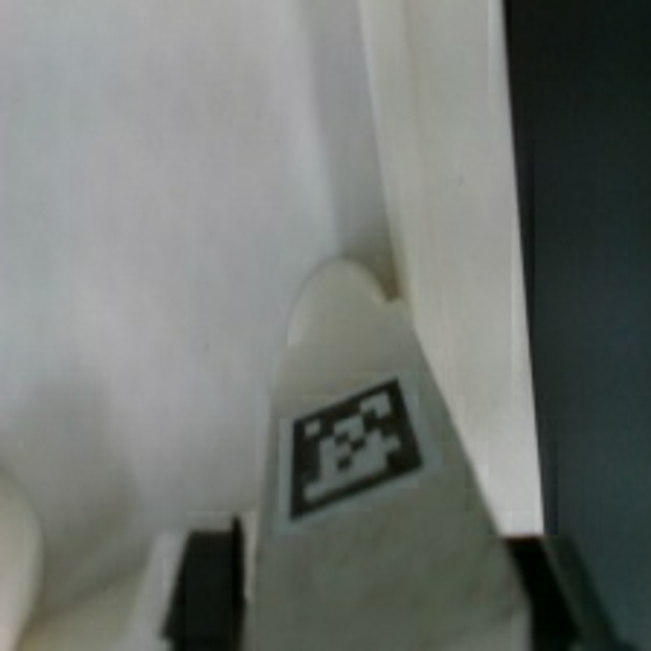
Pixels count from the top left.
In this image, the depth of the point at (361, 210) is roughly 0.133 m.
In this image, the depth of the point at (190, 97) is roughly 0.124 m.
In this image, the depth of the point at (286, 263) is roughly 0.134 m.
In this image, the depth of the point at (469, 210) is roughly 0.109 m.
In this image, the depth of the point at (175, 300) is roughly 0.134 m.
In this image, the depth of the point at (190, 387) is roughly 0.139 m.
